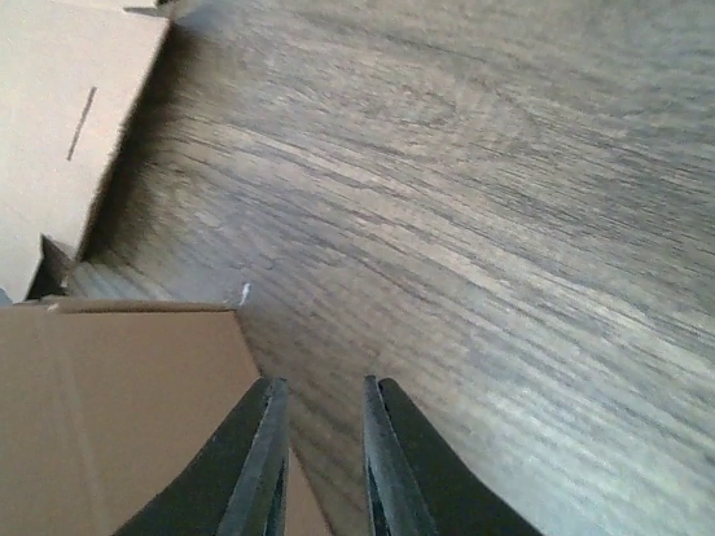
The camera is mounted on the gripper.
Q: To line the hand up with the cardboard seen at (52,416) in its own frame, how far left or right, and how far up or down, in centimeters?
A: Go 8.5 cm left and 5.0 cm down.
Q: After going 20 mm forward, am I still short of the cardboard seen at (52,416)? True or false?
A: True
